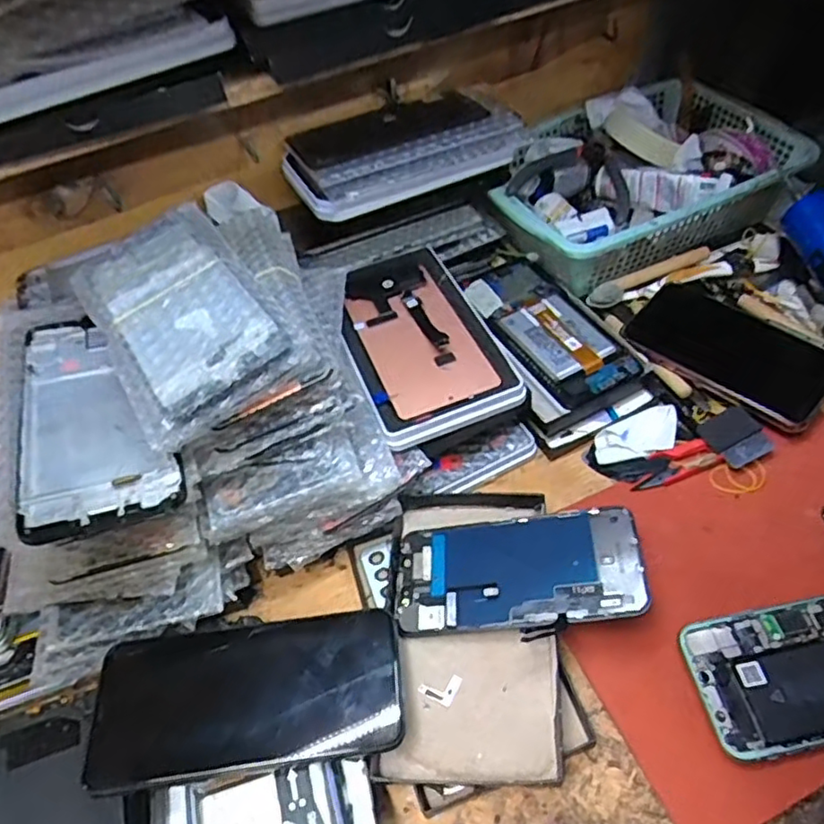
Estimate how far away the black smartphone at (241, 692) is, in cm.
32.7
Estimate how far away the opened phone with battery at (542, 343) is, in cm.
51.0
